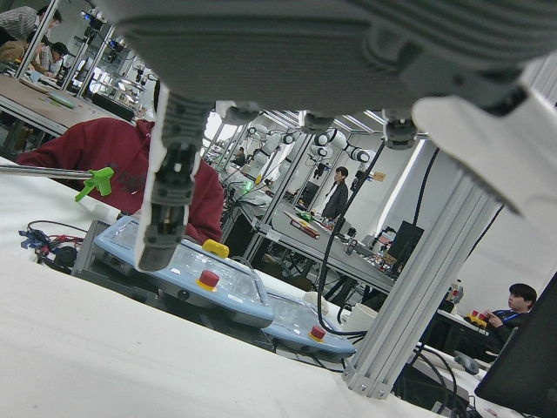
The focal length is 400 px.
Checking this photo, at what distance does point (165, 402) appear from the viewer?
34.0cm

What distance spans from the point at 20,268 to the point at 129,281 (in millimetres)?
155

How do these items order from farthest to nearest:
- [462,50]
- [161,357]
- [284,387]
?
1. [284,387]
2. [161,357]
3. [462,50]

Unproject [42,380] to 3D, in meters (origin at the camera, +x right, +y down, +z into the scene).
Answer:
(-0.178, 0.130, 0.301)

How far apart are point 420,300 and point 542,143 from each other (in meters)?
0.506

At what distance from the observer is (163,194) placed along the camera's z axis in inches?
5.55

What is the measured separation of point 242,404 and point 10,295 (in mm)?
248

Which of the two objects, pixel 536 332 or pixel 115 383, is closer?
pixel 115 383

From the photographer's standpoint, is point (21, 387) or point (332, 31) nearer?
point (332, 31)

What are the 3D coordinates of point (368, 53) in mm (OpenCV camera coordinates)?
(17, -30, 78)

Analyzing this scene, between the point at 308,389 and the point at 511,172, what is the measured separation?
44.9cm

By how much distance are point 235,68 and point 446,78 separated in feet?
0.139

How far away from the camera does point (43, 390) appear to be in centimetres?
29.3

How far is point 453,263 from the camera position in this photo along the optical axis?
545 mm

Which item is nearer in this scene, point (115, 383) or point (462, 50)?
point (462, 50)

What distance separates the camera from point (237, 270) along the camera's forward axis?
779 millimetres

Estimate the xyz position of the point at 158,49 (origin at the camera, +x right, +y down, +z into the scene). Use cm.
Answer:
(-2.5, -3.2, 8.2)

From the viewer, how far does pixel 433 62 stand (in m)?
0.074

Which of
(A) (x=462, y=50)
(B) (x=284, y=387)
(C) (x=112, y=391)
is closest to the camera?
(A) (x=462, y=50)

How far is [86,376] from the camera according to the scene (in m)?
0.328

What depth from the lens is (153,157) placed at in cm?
13.7

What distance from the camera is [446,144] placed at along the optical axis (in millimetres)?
89

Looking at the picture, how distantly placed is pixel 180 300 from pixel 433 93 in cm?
55.9
